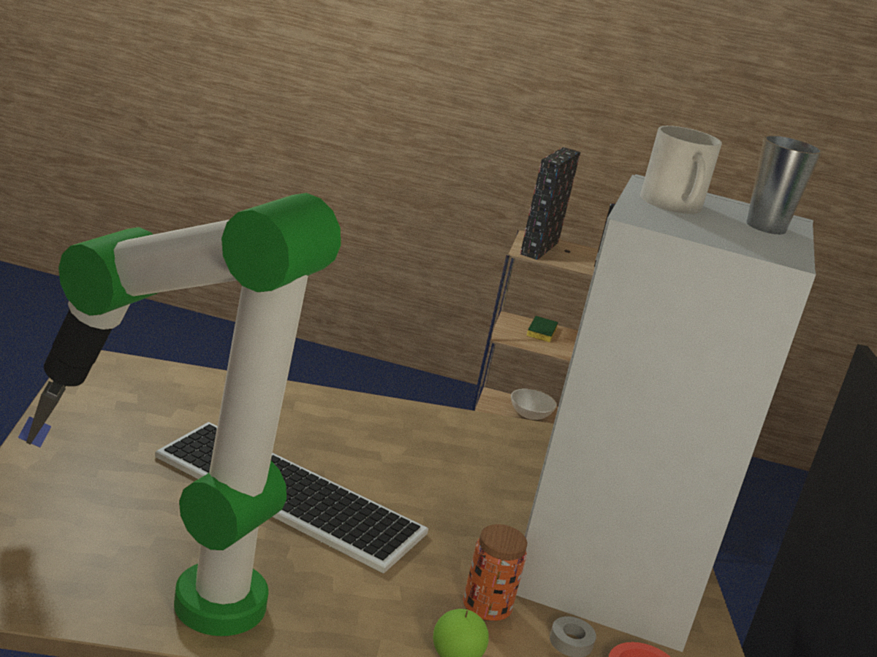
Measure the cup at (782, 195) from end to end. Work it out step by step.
Actual size ≈ 13.1 cm
Edges: (774, 234), (794, 139)
Size in pixels = √((794 − 774)² + (234 − 139)²) = 97 px
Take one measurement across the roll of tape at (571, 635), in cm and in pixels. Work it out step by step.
Actual size ≈ 6.0 cm
Edges: (551, 629), (593, 643)
Size in pixels = √((593 − 551)² + (643 − 629)²) = 44 px
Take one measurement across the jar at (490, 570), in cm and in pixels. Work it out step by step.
Actual size ≈ 6.9 cm
Edges: (471, 566), (520, 578)
Size in pixels = √((520 − 471)² + (578 − 566)²) = 50 px
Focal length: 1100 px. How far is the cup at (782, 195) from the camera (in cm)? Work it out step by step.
Distance from the camera = focal length × actual size / size in pixels = 1100 × 13.1 / 97 = 148.6 cm
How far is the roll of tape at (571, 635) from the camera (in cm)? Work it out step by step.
Distance from the camera = focal length × actual size / size in pixels = 1100 × 6.0 / 44 = 150.0 cm
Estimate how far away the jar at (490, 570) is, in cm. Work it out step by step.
Distance from the camera = focal length × actual size / size in pixels = 1100 × 6.9 / 50 = 151.8 cm
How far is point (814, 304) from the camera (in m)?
3.820
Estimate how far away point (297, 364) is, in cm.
408.5
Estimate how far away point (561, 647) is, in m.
1.511
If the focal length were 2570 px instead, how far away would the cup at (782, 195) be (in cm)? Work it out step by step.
Distance from the camera = focal length × actual size / size in pixels = 2570 × 13.1 / 97 = 347.1 cm
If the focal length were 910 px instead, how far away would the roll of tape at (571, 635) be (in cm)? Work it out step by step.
Distance from the camera = focal length × actual size / size in pixels = 910 × 6.0 / 44 = 124.1 cm
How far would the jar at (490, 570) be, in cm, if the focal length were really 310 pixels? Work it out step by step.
Distance from the camera = focal length × actual size / size in pixels = 310 × 6.9 / 50 = 42.8 cm
